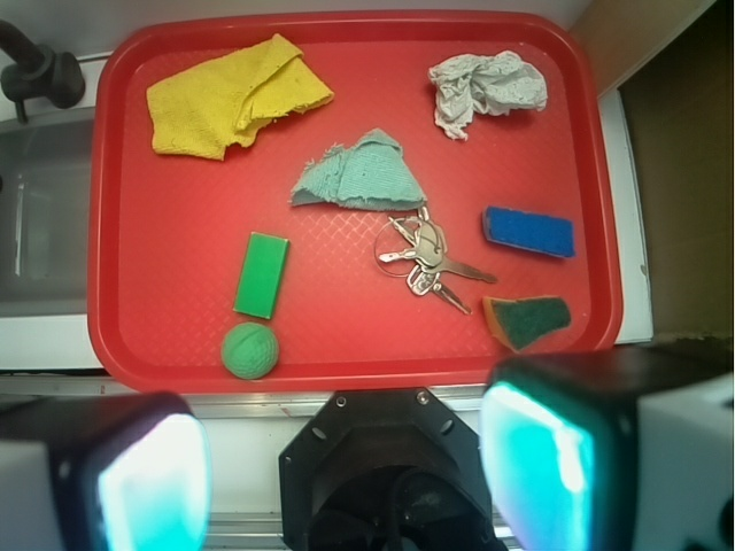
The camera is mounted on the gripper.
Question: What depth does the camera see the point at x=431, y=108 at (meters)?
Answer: 0.306 m.

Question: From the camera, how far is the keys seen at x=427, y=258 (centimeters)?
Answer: 29.3 cm.

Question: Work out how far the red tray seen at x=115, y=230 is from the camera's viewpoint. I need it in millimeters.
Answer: 293 mm.

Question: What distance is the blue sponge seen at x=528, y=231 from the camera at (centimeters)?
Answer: 27.9 cm.

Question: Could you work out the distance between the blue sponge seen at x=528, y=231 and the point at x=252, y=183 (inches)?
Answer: 8.5 in.

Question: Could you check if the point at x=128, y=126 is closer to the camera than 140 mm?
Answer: No.

